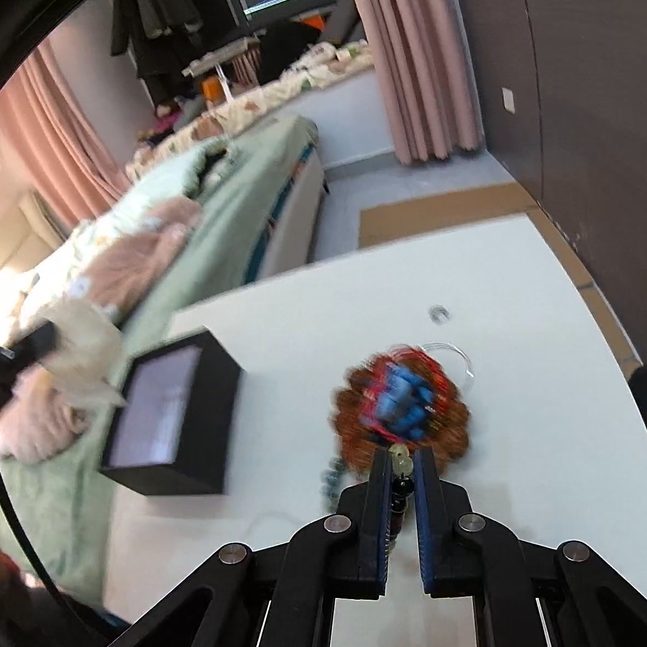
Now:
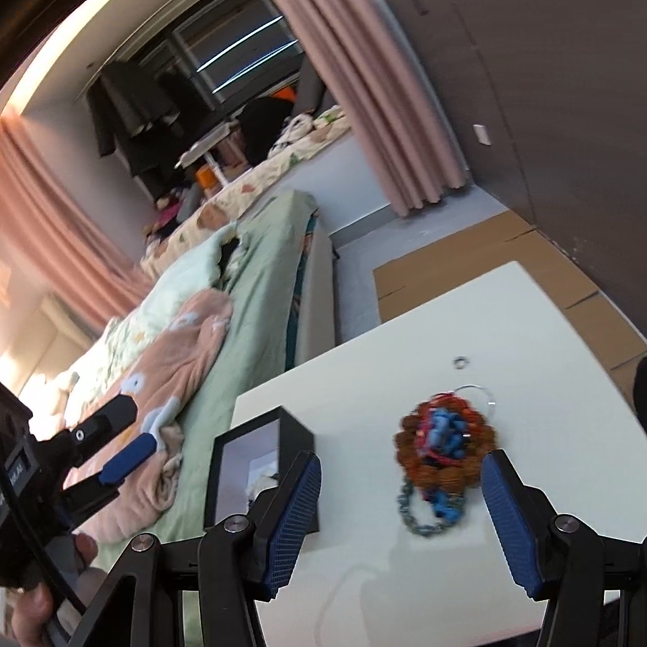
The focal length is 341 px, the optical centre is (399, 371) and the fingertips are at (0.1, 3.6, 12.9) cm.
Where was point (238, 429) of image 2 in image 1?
[157, 351]
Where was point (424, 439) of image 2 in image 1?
[374, 404]
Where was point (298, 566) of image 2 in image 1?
[191, 536]
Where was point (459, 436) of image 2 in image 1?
[421, 410]
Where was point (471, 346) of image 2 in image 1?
[457, 297]
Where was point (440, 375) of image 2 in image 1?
[411, 323]
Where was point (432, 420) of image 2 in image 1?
[388, 380]
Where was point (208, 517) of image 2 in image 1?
[107, 450]
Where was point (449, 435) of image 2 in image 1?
[409, 405]
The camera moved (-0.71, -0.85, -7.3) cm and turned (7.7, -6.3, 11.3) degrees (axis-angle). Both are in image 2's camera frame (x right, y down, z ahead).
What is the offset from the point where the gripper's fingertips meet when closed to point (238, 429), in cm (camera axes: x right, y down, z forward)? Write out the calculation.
In image 1: (157, 351)
Lens distortion: too large to triangulate
Depth ≈ 33.3 cm
Right of the camera ≈ -17.3 cm
Down from the camera ≈ 6.3 cm
Offset = (right, down, depth) - fingertips = (-17.3, 6.3, 33.3) - (0.1, 3.6, 12.9) = (-17.4, 2.7, 20.4) cm
Between the fingers? no
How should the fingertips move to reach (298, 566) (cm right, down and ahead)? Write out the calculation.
In image 1: (191, 536)
Lens distortion: too large to triangulate
Depth ≈ 26.2 cm
Right of the camera ≈ -9.1 cm
Down from the camera ≈ 17.7 cm
Offset = (right, down, depth) - fingertips = (-9.1, 17.7, 26.2) - (0.1, 3.6, 12.9) = (-9.2, 14.1, 13.3) cm
Between the fingers? no
